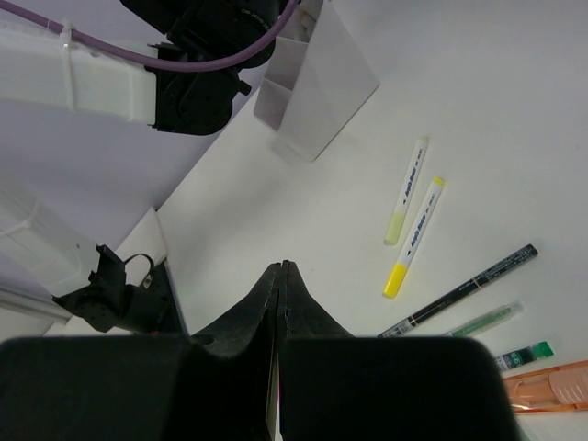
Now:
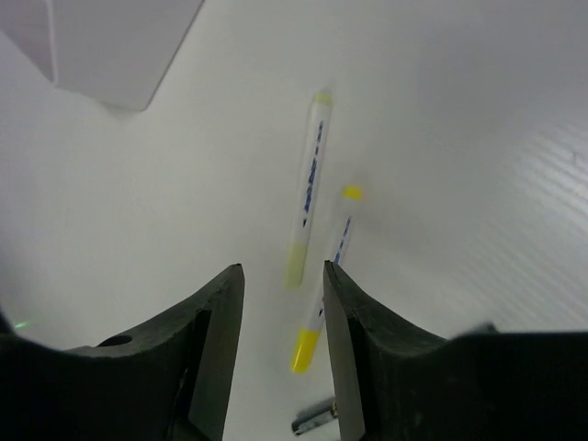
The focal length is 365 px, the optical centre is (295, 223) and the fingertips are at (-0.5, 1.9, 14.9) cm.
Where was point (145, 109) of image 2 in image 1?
[313, 161]
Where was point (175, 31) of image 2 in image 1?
[343, 117]
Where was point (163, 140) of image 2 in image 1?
[321, 175]
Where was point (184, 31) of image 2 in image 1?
[347, 118]
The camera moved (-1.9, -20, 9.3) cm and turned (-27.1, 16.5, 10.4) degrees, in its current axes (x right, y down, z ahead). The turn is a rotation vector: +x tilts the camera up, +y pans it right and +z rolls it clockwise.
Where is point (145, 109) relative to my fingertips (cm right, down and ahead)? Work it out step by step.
In image 1: (313, 161)
Lens distortion: small
Corrected for the turn = (313, 161) rotated by (27.1, -16.5, -10.4) degrees = (162, -48)
Parallax in y = -48 - 109 = -157 px
Pixels from centre = -48 - 223 = -271 px
Depth = (focal length · move down - pixels from centre · move ahead) / parallax = (365 · (-20) - (-271) · 9.3) / (-157) = (-7300 - (-2520.3)) / (-157) = -4779.7 / (-157) = 30.4 cm
Right of the camera = (x - centre x) · depth / focal length = (145 - 295) · 30.4 / 365 = -12.5 cm
Down from the camera = (y - centre y) · depth / focal length = (109 - 223) · 30.4 / 365 = -9.5 cm
Offset = (right, down, depth) - fingertips = (-12.5, -9.5, 30.4) - (-0.5, 1.9, 14.9) = (-12.0, -11.4, 15.5) cm
Would the fingertips close on that exact spot? no
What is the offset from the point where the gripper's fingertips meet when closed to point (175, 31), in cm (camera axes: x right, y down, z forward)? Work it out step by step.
In image 1: (343, 117)
Lens distortion: small
Corrected for the turn = (343, 117) rotated by (27.1, -16.5, -10.4) degrees = (187, -124)
Parallax in y = -124 - 31 = -155 px
Pixels from centre = -124 - 223 = -347 px
Depth = (focal length · move down - pixels from centre · move ahead) / parallax = (365 · (-20) - (-347) · 9.3) / (-155) = (-7300 - (-3227.1)) / (-155) = -4072.9 / (-155) = 26.3 cm
Right of the camera ≈ -8.8 cm
Down from the camera ≈ -14.0 cm
Offset = (right, down, depth) - fingertips = (-8.8, -14.0, 26.3) - (-0.5, 1.9, 14.9) = (-8.3, -15.9, 11.4) cm
Would the fingertips close on that exact spot? no
